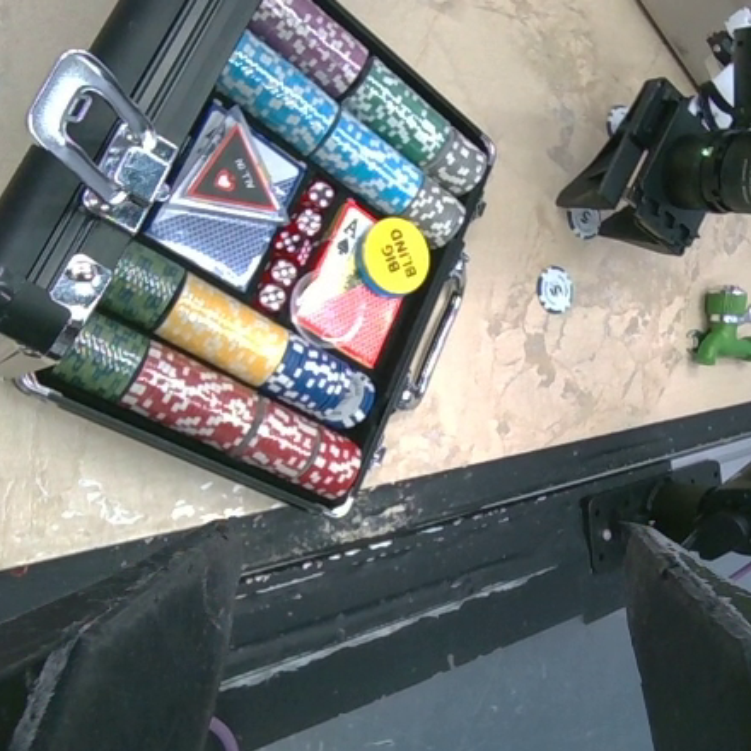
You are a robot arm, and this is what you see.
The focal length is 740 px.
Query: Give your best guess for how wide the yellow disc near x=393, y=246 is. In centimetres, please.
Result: It measures about 4.8 centimeters.
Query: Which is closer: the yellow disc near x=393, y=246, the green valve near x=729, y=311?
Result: Closer: the yellow disc
